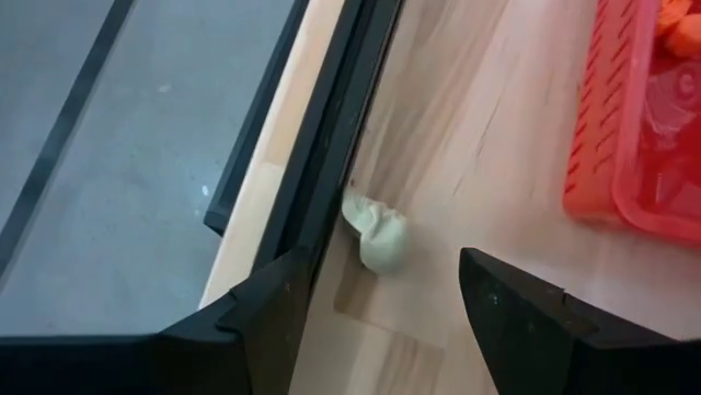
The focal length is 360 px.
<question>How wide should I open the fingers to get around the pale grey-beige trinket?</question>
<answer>0.019 metres</answer>
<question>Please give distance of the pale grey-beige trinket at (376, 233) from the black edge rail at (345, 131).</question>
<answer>0.038 metres</answer>
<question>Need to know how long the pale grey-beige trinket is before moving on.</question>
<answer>0.029 metres</answer>
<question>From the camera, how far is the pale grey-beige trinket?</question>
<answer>0.126 metres</answer>
